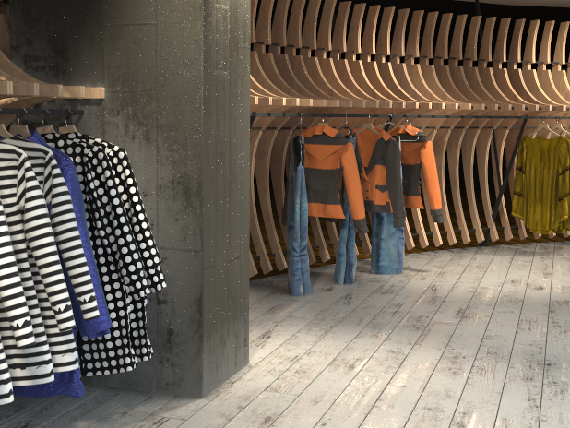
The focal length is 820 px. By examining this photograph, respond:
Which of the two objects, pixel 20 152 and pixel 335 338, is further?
pixel 335 338

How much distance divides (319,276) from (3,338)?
4.18 meters

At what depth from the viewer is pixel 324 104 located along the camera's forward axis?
255 inches

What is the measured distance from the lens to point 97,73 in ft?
13.6

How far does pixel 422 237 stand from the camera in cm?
844

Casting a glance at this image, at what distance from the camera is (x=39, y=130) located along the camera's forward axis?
3868 millimetres

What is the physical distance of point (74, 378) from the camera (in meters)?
3.75

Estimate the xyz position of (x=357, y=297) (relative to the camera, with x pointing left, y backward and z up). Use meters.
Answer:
(-0.57, -6.46, -0.66)

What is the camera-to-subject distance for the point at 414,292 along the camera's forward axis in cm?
665

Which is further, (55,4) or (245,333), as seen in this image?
(245,333)

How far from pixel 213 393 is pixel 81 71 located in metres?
1.78

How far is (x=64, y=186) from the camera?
11.3 ft

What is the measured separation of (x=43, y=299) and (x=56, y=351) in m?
0.23

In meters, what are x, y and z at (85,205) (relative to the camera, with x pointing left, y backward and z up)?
(0.93, -3.80, 0.04)

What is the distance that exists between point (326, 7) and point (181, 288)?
4.26 metres

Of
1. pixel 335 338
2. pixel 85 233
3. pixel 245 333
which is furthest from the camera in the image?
pixel 335 338

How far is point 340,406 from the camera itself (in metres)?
4.05

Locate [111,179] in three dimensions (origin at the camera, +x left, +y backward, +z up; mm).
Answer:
(797, -3751, 159)

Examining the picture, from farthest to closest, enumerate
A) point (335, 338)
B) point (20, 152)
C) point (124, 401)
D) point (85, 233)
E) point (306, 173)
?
point (306, 173) → point (335, 338) → point (124, 401) → point (85, 233) → point (20, 152)

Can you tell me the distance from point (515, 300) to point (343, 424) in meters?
3.02

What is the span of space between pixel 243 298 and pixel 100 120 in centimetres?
126

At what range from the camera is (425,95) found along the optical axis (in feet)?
27.1

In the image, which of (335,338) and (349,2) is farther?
(349,2)
